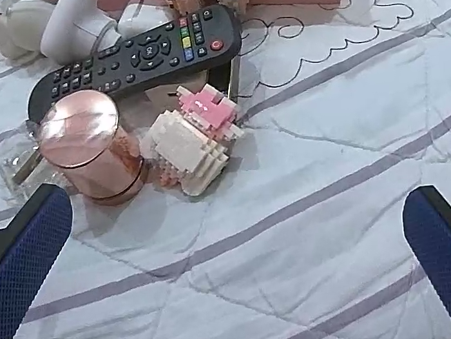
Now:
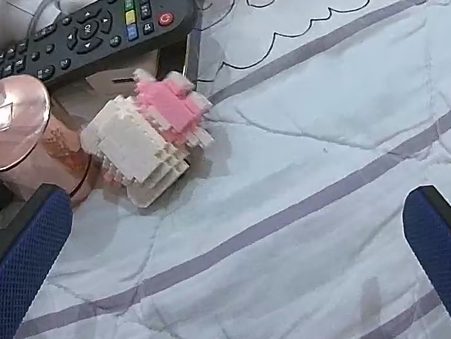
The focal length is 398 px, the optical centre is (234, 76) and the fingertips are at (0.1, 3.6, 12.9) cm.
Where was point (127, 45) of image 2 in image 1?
[184, 65]
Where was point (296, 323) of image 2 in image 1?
[319, 284]
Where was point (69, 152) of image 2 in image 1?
[127, 153]
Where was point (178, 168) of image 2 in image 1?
[220, 162]
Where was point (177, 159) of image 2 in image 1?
[218, 155]
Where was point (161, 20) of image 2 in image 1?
[213, 46]
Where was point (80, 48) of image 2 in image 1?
[144, 66]
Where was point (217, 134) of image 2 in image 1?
[254, 138]
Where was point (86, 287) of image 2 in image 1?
[144, 259]
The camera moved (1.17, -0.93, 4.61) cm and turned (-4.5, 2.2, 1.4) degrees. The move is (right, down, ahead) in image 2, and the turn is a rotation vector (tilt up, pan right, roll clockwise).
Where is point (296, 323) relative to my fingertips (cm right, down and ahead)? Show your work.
Match in image 1: (319, 284)
Lens distortion: too large to triangulate
Depth ≈ 12.5 cm
Right of the camera ≈ 2.3 cm
Down from the camera ≈ 9.1 cm
Offset = (right, down, depth) − fingertips = (2.3, 9.1, 12.5) − (0.1, 3.6, 12.9) = (2.2, 5.5, -0.4) cm
If I closed now, would that point be between the fingertips? no
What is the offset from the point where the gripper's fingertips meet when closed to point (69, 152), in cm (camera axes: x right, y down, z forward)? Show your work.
Match in image 1: (127, 153)
Lens distortion: too large to triangulate
Depth ≈ 15.6 cm
Right of the camera ≈ -7.0 cm
Down from the camera ≈ 3.2 cm
Offset = (right, down, depth) − fingertips = (-7.0, 3.2, 15.6) − (0.1, 3.6, 12.9) = (-7.1, -0.4, 2.7) cm
If I closed now, would that point be between the fingertips? no
